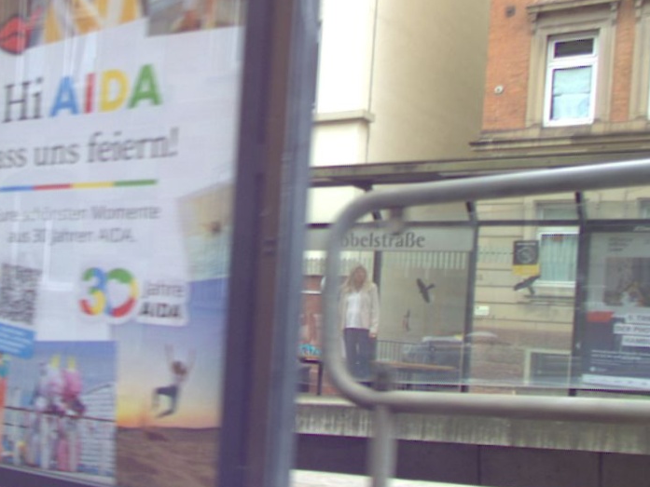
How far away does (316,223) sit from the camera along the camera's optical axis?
7.06ft

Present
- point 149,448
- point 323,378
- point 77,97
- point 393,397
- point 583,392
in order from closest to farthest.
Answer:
point 583,392
point 393,397
point 323,378
point 77,97
point 149,448

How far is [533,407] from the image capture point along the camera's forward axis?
2012 mm

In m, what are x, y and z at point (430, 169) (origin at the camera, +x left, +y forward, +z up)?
(-0.22, 2.14, 0.15)

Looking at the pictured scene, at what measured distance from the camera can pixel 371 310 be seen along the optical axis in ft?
7.20

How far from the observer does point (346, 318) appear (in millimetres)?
2146

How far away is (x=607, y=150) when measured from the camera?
1972 millimetres

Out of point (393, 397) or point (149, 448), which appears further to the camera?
point (149, 448)

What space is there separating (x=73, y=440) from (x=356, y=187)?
11.8 m

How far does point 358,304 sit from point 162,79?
81 centimetres

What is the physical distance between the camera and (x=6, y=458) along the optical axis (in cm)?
1353

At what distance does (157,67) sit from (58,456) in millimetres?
11694

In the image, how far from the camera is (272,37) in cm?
227

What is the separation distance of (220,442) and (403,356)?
10240 mm

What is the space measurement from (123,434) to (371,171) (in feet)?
36.9

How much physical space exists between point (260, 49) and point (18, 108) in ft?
2.69

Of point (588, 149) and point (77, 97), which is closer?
point (588, 149)

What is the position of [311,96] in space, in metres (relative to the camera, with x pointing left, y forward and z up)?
(0.04, 2.26, 0.33)

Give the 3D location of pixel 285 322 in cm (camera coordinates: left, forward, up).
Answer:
(9, 213, -17)

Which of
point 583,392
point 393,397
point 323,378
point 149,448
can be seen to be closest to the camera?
point 583,392

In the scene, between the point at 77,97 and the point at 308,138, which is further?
the point at 77,97

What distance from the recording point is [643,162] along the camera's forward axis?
77.2 inches

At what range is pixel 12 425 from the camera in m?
13.6
